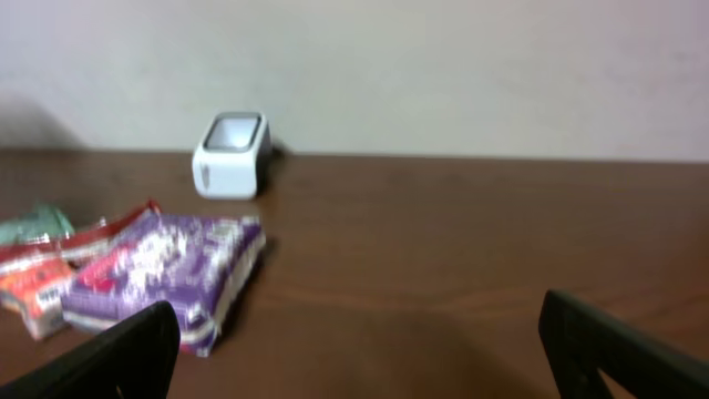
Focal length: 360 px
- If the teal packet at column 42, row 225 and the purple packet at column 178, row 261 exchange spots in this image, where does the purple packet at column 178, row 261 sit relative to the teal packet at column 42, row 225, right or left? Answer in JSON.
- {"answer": "left"}
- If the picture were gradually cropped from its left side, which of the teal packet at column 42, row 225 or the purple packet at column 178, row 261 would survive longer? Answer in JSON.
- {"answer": "the purple packet"}
